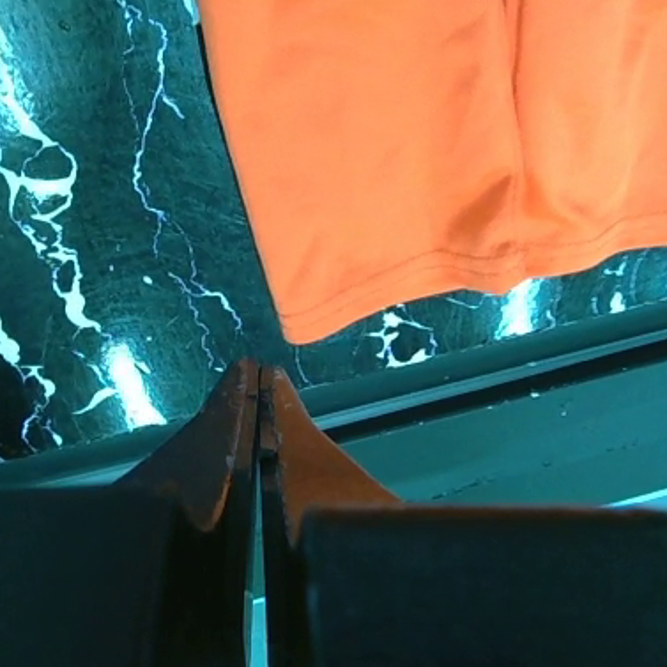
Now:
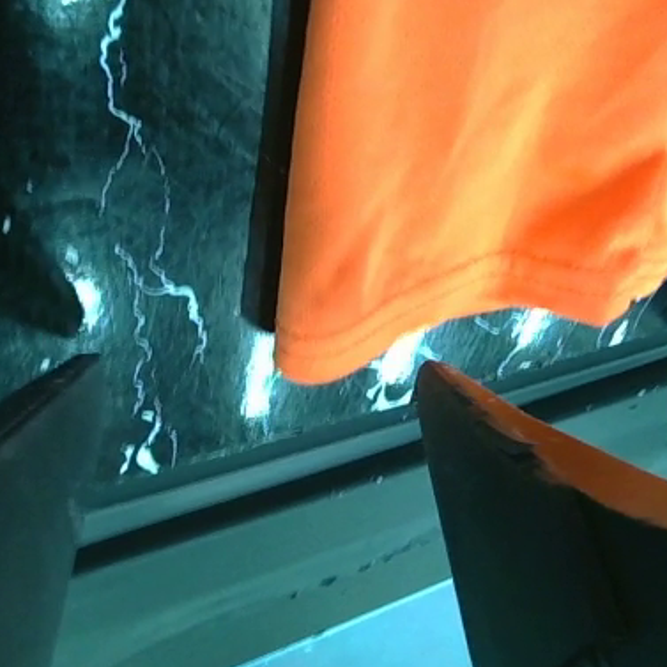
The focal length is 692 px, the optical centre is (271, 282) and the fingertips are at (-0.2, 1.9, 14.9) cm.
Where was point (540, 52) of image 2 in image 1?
[391, 133]
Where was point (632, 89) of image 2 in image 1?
[464, 141]
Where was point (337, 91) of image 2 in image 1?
[257, 180]
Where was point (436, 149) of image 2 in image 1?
[343, 198]
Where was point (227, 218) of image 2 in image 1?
[227, 251]
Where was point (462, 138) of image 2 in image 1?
[360, 190]
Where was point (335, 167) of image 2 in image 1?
[271, 218]
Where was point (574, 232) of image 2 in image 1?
[467, 234]
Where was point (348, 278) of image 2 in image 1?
[307, 278]
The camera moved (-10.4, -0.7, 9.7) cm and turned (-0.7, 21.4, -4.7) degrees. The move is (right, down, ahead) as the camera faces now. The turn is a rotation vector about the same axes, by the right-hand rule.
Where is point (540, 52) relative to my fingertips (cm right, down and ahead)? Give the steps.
Match in image 1: (391, 133)
Lens distortion: small
Corrected for the turn = (391, 133) rotated by (0.7, -21.4, 4.7) degrees = (142, 123)
Parallax in x = 142 - 540 = -398 px
Pixels from centre = 142 - 271 = -129 px
Depth = (focal length × move right - pixels from centre × move ahead) / parallax = (692 × (-10.4) - (-129) × 9.7) / (-398) = (-7196.8 - (-1251.3)) / (-398) = -5945.5 / (-398) = 14.9 cm
Right of the camera = (x - centre x) × depth / focal length = (540 - 271) × 14.9 / 692 = 5.8 cm
Down from the camera = (y - centre y) × depth / focal length = (52 - 282) × 14.9 / 692 = -5.0 cm
From the fingertips = (right, down, depth) - fingertips = (5.8, -5.0, 14.9) - (-0.2, 1.9, 14.9) = (6.0, -6.9, 0.0) cm
Would closing now pinch that exact spot? no
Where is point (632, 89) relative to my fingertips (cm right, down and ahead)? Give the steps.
Match in image 1: (464, 141)
Lens distortion: small
Corrected for the turn = (464, 141) rotated by (0.7, -21.4, 4.7) degrees = (212, 142)
Parallax in x = 212 - 632 = -420 px
Pixels from centre = 212 - 271 = -59 px
Depth = (focal length × move right - pixels from centre × move ahead) / parallax = (692 × (-10.4) - (-59) × 9.7) / (-420) = (-7196.8 - (-572.3)) / (-420) = -6624.5 / (-420) = 15.8 cm
Right of the camera = (x - centre x) × depth / focal length = (632 - 271) × 15.8 / 692 = 8.2 cm
Down from the camera = (y - centre y) × depth / focal length = (89 - 282) × 15.8 / 692 = -4.4 cm
From the fingertips = (right, down, depth) - fingertips = (8.2, -4.4, 15.8) - (-0.2, 1.9, 14.9) = (8.4, -6.3, 0.9) cm
Would closing now pinch that exact spot? no
